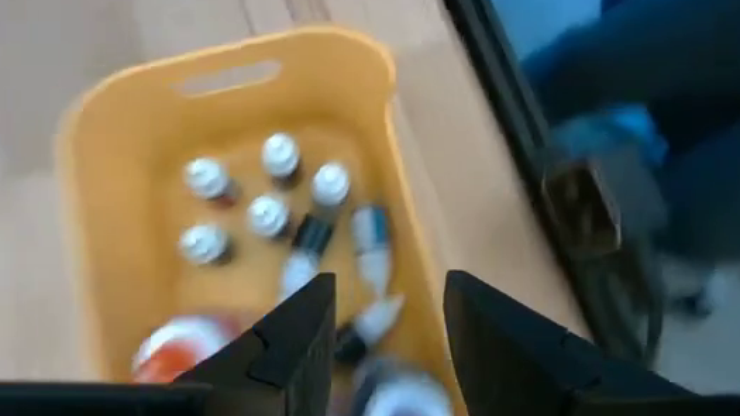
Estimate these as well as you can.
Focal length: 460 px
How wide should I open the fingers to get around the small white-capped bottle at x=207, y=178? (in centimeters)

1.8 cm

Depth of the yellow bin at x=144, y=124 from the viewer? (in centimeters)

21.8 cm

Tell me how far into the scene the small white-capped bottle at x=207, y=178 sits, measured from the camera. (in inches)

8.6 in

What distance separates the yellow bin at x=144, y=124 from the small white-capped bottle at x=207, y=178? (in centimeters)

4.0 cm

